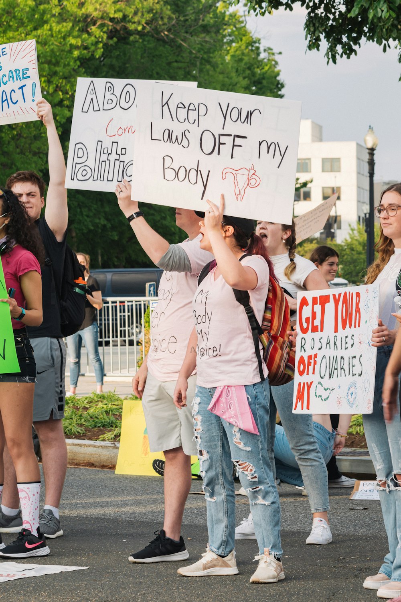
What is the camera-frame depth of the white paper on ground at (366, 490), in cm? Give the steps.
Edge pixels: (349, 496), (379, 496)
Actual size parallel to the image plane ≈ 22.3 cm
Apparent size = 379 - 349 = 30 px
Focal length ≈ 1570 px
Depth = focal length * actual size / apparent size = 1570 * 22.3 / 30 = 1167.0 cm
